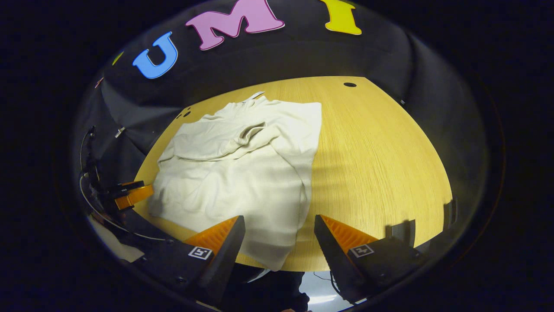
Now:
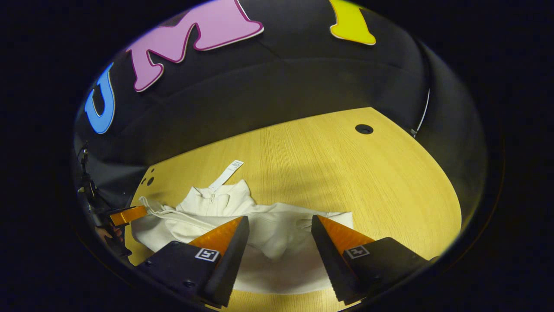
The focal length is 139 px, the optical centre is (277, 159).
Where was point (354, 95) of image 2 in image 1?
[346, 66]
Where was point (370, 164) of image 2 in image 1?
[342, 98]
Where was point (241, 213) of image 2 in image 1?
[260, 109]
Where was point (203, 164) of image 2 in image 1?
[237, 98]
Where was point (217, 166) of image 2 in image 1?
[247, 97]
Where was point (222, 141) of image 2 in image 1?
[251, 87]
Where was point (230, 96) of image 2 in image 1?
[263, 58]
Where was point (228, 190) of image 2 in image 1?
[254, 103]
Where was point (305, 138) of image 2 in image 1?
[307, 86]
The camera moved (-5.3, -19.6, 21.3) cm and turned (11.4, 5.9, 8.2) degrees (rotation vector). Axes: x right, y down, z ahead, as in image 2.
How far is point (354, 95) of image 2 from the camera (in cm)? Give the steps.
Same point in image 1: (346, 66)
Lens distortion: too large to triangulate
Estimated depth ≈ 38.6 cm
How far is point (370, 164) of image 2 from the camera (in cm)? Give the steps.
Same point in image 1: (342, 98)
Lens distortion: too large to triangulate
Estimated depth ≈ 26.0 cm
